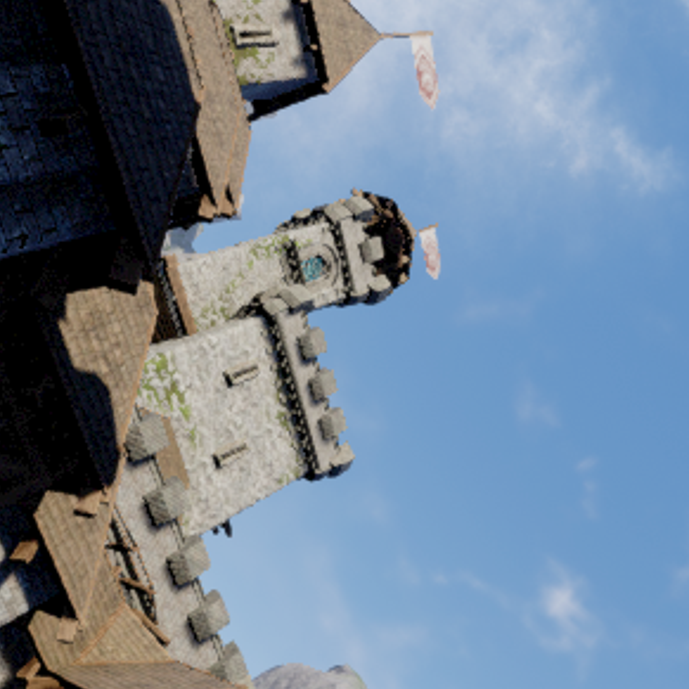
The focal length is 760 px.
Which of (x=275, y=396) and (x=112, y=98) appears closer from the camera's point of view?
(x=112, y=98)

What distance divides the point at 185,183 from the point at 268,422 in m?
28.4

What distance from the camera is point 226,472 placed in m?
41.7

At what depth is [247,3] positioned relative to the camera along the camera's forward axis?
26491mm

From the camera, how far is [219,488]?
135ft

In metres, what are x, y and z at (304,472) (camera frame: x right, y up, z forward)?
(-2.51, -7.99, 46.03)

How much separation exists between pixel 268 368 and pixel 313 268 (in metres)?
9.84

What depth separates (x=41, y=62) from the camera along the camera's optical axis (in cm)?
847

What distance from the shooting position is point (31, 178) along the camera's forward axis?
26.5 ft

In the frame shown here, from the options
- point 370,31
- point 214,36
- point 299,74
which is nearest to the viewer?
point 214,36

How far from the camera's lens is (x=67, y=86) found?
8426 millimetres

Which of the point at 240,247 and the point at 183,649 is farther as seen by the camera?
the point at 240,247

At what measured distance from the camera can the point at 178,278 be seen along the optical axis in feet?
142

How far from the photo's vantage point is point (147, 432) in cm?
3167

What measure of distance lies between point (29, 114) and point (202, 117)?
9.51 m

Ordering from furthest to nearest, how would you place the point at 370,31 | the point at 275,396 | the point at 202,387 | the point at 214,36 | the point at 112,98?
the point at 275,396, the point at 202,387, the point at 370,31, the point at 214,36, the point at 112,98

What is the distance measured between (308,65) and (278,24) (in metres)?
1.59

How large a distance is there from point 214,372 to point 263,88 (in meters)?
17.5

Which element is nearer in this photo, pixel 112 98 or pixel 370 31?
pixel 112 98

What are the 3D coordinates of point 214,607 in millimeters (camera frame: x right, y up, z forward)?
(-6054, -12098, 33293)

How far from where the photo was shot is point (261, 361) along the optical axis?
145 feet

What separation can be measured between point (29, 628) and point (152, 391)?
23361 millimetres

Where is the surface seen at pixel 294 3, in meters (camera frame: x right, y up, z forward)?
(-1.61, 10.67, 27.57)
